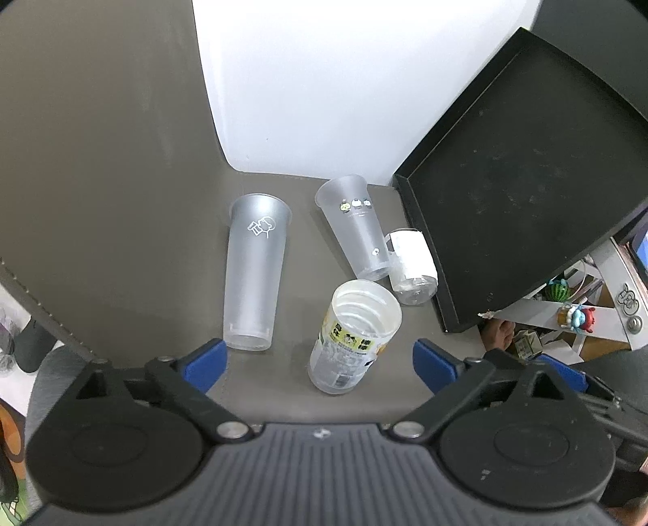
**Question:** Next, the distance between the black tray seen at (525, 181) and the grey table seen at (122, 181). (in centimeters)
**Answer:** 48.8 centimetres

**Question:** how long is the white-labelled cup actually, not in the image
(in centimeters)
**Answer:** 11.9 centimetres

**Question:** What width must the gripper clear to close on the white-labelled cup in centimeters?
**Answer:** 6.8 centimetres

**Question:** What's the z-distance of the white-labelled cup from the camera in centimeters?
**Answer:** 40.9 centimetres

